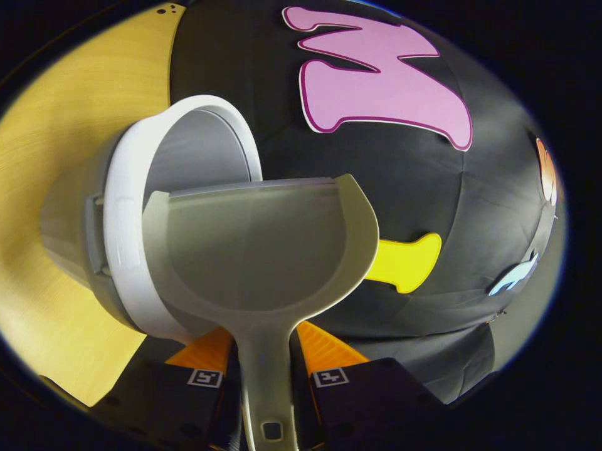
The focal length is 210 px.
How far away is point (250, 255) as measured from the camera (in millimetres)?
168

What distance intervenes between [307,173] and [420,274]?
0.331m

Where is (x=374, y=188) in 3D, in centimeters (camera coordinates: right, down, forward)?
(12.8, -7.2, 32.6)

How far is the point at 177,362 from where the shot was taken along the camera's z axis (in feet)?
0.201

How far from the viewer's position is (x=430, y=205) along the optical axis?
308 mm

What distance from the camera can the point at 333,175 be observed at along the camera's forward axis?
335 millimetres

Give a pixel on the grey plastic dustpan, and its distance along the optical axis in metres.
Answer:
[258,250], 0.170 metres

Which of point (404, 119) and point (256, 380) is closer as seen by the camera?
point (256, 380)

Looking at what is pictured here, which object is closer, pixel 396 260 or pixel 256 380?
pixel 256 380

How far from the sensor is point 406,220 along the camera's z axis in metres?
0.334

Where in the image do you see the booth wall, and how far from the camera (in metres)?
(427, 200), 0.306 metres

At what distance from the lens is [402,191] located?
1.032 feet

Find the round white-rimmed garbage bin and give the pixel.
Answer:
(126, 238)

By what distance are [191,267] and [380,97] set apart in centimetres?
37.2

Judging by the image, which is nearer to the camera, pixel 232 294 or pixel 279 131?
pixel 232 294

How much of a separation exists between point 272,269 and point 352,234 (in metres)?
0.078

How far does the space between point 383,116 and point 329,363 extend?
13.86 inches

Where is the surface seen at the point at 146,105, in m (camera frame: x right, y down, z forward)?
(-0.279, -0.273, 0.230)

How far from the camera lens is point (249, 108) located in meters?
0.299

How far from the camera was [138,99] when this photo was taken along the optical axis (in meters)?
0.208
